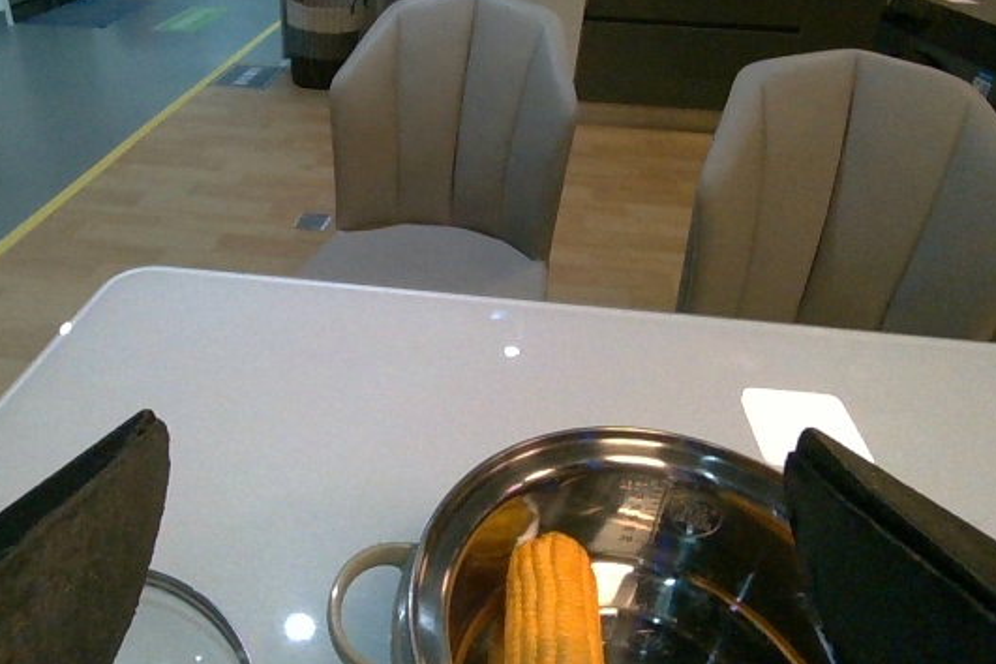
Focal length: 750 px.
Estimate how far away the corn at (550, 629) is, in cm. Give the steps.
Actual size ~ 4.4 cm
Endpoints: (505, 629), (599, 629)
Size in pixels = 599 - 505 = 94 px
Depth = focal length * actual size / size in pixels = 750 * 4.4 / 94 = 35.1 cm
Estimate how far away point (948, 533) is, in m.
0.077
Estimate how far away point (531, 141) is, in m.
1.410
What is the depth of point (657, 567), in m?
0.413
